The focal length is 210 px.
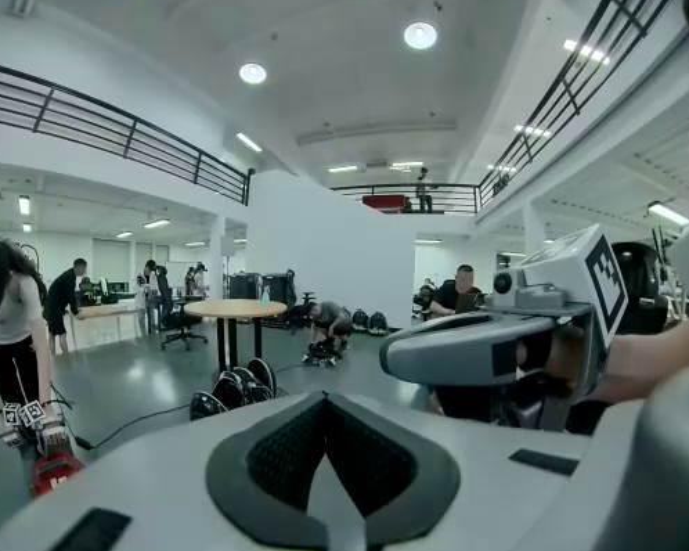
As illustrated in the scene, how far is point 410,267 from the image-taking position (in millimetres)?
4088

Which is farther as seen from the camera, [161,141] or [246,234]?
[246,234]

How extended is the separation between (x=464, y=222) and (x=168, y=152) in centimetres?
668.8

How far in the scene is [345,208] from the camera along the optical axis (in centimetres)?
431.4

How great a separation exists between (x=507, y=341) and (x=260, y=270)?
15.838 feet

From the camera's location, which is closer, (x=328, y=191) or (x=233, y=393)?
(x=233, y=393)

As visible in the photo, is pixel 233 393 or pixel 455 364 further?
pixel 233 393

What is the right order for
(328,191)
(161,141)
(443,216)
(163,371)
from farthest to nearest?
(443,216), (328,191), (161,141), (163,371)

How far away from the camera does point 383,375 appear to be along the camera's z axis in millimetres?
2158

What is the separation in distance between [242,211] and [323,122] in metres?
3.61

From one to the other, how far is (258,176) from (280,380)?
4.77 meters

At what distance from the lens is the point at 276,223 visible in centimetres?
451.9

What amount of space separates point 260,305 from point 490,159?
738.4 cm

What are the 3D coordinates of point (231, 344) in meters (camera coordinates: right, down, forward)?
(-0.990, 0.600, 1.625)

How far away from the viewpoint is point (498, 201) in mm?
3691

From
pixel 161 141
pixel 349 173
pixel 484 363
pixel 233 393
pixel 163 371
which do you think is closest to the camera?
pixel 484 363

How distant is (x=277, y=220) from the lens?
4.52 meters

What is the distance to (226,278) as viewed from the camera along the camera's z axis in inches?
167.39

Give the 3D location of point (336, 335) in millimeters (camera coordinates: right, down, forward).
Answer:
(-103, 874, 2954)

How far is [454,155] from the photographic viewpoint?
672.0cm

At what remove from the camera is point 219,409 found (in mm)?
864

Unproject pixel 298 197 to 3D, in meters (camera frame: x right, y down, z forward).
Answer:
(-1.008, -1.761, 4.481)

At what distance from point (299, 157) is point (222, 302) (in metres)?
6.72
